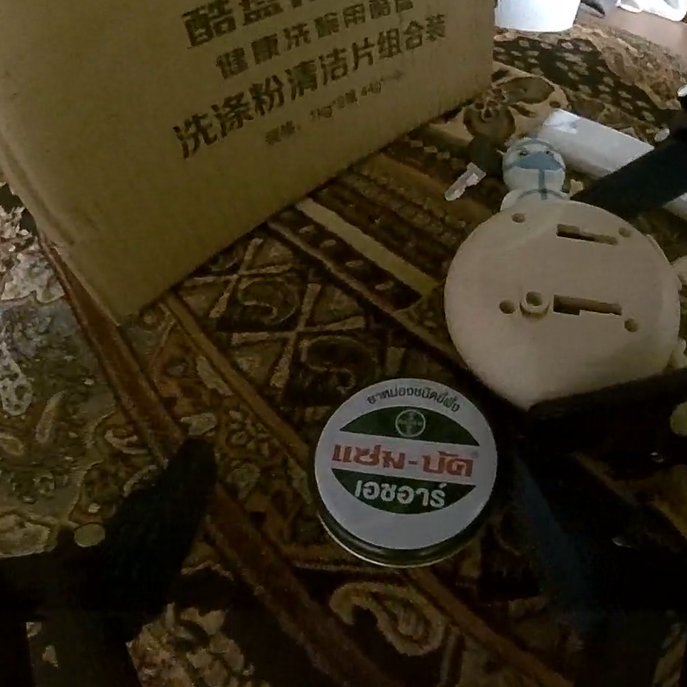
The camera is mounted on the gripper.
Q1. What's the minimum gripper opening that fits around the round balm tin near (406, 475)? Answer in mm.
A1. about 44 mm

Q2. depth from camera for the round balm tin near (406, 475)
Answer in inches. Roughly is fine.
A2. about 4 in

